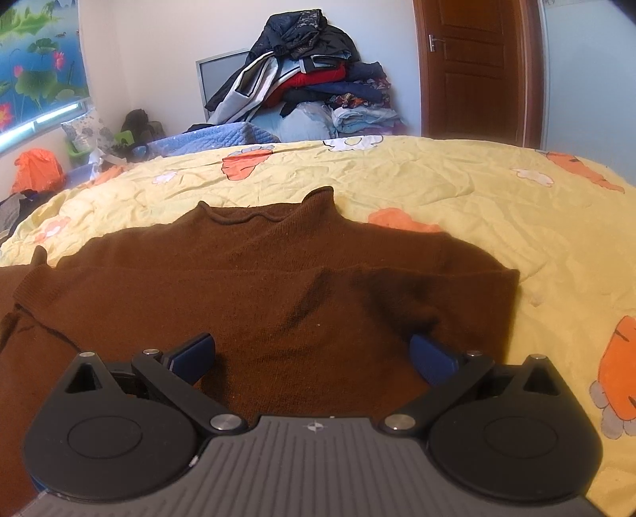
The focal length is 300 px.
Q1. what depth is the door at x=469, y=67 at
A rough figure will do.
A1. Roughly 161 centimetres from the viewpoint.

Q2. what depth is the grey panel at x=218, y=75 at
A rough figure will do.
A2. Roughly 198 centimetres from the viewpoint.

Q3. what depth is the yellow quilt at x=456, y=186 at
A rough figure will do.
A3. Roughly 30 centimetres from the viewpoint.

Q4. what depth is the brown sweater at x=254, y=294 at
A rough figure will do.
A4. Roughly 19 centimetres from the viewpoint.

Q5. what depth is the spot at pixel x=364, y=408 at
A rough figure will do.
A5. Roughly 11 centimetres from the viewpoint.

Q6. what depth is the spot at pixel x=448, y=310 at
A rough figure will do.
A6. Roughly 16 centimetres from the viewpoint.

